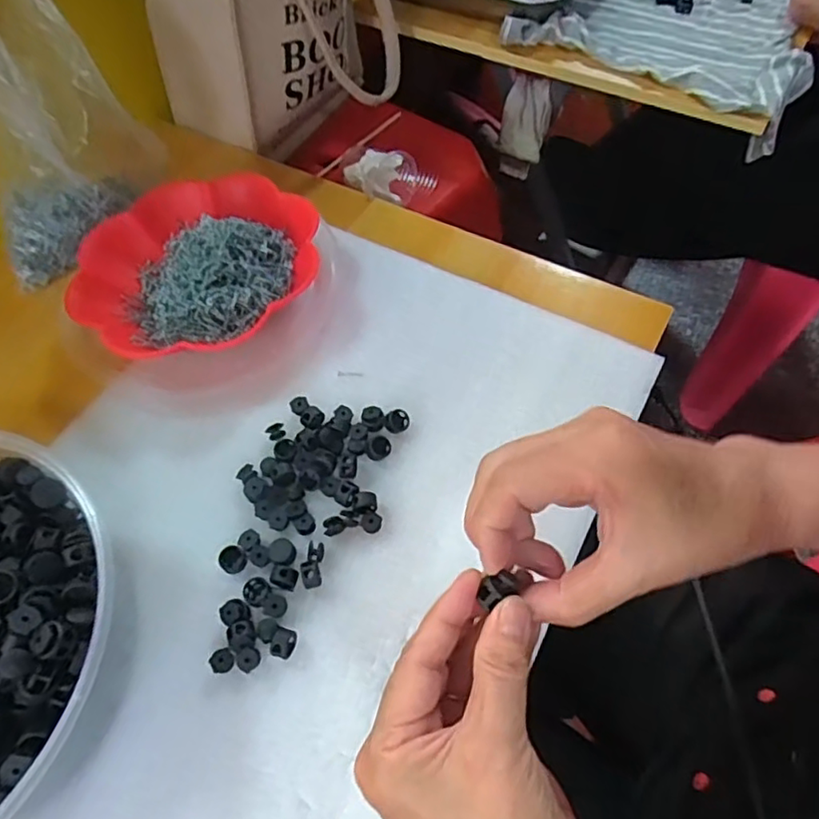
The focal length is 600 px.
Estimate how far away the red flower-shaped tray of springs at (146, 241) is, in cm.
52.6
